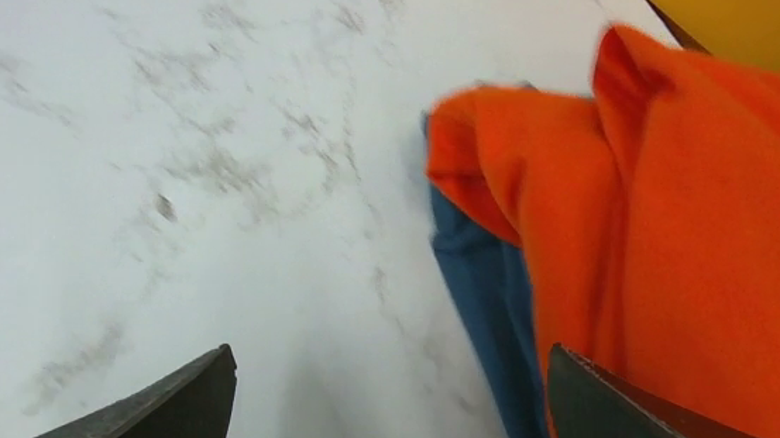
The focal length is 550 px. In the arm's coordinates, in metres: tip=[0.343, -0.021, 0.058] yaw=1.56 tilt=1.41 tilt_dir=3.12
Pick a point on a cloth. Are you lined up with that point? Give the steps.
Cloth: pixel (674, 206)
Going straight down, the gripper lands at: (381, 416)
Gap right in the picture ≈ 0.080 m
Gap up in the picture ≈ 0.041 m
Picture right, in the arm's axes = (cos(yaw), sin(yaw)) = (cos(1.56), sin(1.56)) = (0.011, 1.000)
Picture up, in the arm's axes = (-sin(yaw), cos(yaw)) = (-1.000, 0.011)
Move = gap right · picture right + gap up · picture up = 0.080 · (0.011, 1.000) + 0.041 · (-1.000, 0.011) = (-0.040, 0.080) m
Goal = tip + move = (0.343, -0.021) + (-0.040, 0.080) = (0.303, 0.059) m
Distance to move = √((-0.040)² + 0.080²) = 0.089 m
Lined up (within 0.02 m)? 0.089 ≥ 0.02, so no
